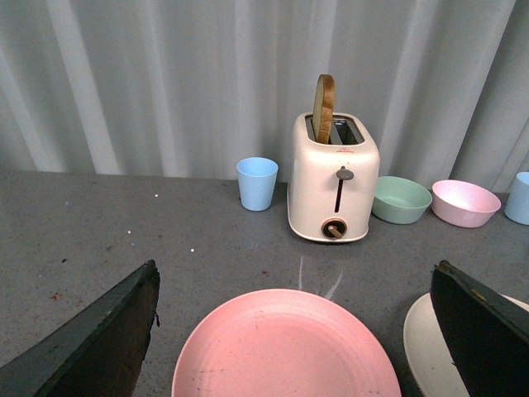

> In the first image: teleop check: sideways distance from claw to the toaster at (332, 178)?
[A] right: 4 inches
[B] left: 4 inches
A
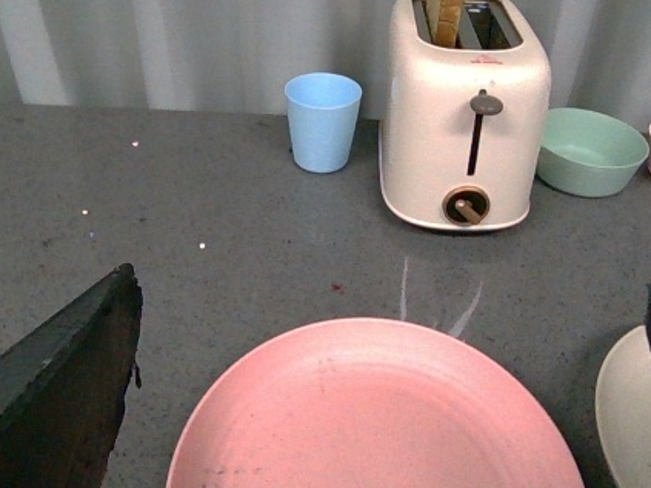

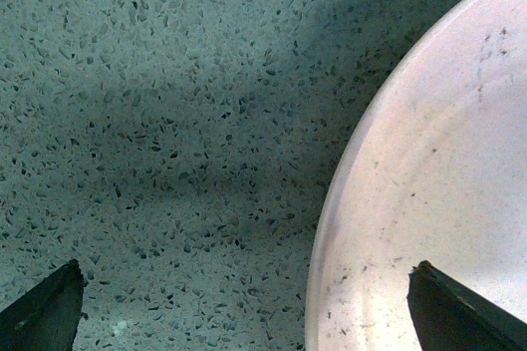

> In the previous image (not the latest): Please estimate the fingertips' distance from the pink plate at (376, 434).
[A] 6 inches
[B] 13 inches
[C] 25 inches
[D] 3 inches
B
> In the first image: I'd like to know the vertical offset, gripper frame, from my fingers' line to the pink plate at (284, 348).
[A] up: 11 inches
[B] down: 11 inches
B
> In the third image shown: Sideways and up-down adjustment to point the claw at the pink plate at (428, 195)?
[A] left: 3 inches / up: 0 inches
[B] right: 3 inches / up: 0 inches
B
